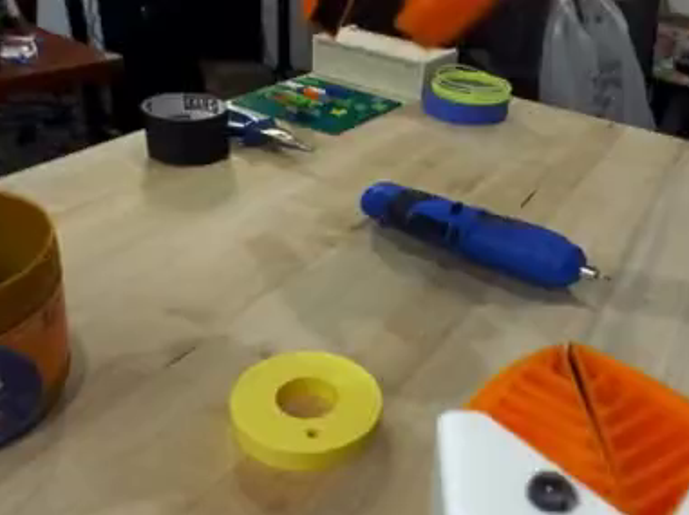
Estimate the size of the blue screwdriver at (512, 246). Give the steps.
Real size ≈ 21.8 cm
Edges: (362, 197), (597, 275)
Apparent size = √((597 − 362)² + (275 − 197)²) = 248 px
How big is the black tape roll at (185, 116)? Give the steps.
Real size ≈ 8.0 cm
Edges: (145, 130), (226, 130)
Apparent size = 226 − 145 = 81 px
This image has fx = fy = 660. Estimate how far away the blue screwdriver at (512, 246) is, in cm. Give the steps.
Depth = focal length × real size ÷ apparent size = 660 × 21.8 ÷ 248 = 58.0 cm
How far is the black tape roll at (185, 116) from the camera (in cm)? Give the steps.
Depth = focal length × real size ÷ apparent size = 660 × 8.0 ÷ 81 = 65.2 cm
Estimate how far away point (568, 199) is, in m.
0.70
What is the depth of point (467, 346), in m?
0.47
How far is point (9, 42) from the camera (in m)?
1.30
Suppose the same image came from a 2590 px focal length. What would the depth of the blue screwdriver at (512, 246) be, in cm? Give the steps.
Depth = focal length × real size ÷ apparent size = 2590 × 21.8 ÷ 248 = 227.7 cm
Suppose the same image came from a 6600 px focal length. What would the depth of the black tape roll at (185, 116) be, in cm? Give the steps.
Depth = focal length × real size ÷ apparent size = 6600 × 8.0 ÷ 81 = 651.9 cm
